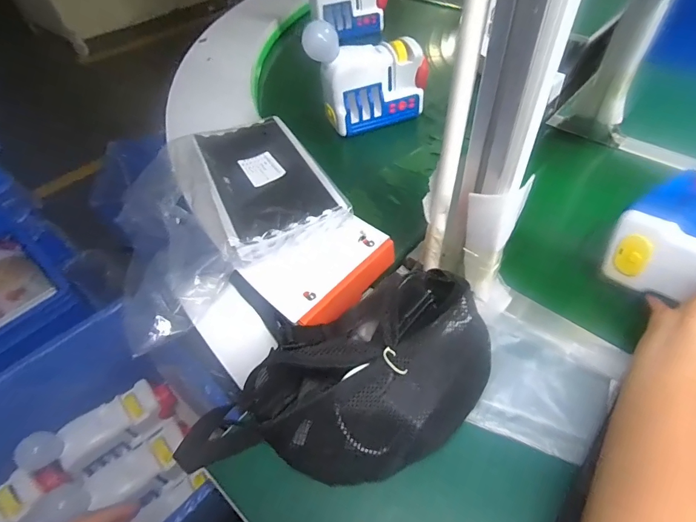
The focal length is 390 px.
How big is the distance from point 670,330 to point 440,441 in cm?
23.9

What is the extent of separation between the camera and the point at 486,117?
338 millimetres

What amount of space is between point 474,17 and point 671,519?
383mm

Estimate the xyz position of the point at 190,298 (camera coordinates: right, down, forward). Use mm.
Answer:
(-186, 45, 482)

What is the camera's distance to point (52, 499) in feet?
2.272

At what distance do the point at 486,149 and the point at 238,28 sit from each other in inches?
40.14

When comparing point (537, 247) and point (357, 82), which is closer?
point (357, 82)

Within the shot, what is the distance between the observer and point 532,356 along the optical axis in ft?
1.397

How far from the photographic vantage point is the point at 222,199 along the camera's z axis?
0.543 m

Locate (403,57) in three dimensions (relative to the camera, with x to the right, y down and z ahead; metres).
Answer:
(0.105, -0.375, 0.711)

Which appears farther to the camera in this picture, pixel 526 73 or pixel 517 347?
pixel 517 347

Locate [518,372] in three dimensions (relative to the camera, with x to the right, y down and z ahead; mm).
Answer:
(189, 122, 417)

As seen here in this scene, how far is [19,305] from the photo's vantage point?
2.685ft

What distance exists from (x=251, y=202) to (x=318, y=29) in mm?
324

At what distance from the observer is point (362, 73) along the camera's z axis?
2.285 feet

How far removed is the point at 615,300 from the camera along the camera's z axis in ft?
1.595

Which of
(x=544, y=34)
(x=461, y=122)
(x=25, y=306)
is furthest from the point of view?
(x=25, y=306)

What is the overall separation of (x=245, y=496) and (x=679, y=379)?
403mm

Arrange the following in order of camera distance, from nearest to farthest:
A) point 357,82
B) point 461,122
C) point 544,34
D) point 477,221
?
point 544,34 < point 461,122 < point 477,221 < point 357,82

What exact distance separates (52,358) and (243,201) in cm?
51.3

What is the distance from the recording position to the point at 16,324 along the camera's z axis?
78.9 cm

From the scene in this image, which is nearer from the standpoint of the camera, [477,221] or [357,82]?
[477,221]

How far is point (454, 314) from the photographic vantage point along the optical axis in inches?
15.28
